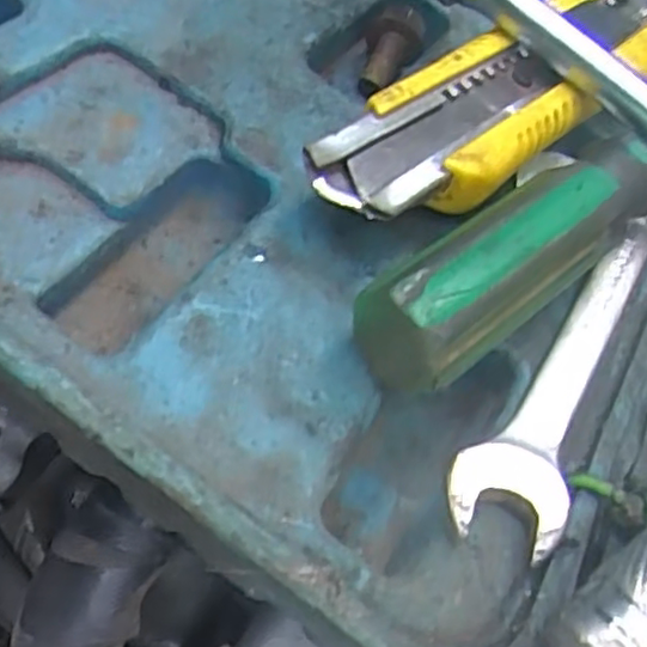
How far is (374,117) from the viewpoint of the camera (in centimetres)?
14.9

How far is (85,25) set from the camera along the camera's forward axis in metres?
0.156

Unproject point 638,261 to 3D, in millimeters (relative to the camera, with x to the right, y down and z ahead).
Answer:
(70, -14, 170)

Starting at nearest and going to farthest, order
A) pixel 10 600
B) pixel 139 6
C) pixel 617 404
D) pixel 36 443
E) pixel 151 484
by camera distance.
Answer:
pixel 151 484, pixel 617 404, pixel 139 6, pixel 10 600, pixel 36 443

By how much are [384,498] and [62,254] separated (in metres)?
0.074

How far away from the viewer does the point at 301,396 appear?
131 mm

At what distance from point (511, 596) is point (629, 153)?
0.096 metres

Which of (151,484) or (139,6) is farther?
(139,6)

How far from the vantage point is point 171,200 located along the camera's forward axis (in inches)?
6.13

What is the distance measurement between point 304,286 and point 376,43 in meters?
0.084

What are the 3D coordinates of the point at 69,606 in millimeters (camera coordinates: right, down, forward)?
(-52, 58, 160)

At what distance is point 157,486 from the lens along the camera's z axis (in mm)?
112

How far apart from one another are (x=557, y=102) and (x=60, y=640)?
15.6cm

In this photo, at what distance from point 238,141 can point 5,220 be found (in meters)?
0.047

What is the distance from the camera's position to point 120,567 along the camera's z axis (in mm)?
159

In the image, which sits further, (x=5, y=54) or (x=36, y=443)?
(x=36, y=443)

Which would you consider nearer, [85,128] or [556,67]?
[85,128]

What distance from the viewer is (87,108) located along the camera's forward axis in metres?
0.151

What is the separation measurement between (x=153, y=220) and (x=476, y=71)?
0.078 metres

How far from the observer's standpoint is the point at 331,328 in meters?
0.139

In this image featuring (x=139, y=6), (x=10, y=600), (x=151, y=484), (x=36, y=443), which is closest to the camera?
(x=151, y=484)

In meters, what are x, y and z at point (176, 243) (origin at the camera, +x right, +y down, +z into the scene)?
(-0.030, -0.017, 0.160)

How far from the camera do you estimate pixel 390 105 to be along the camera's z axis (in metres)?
0.151
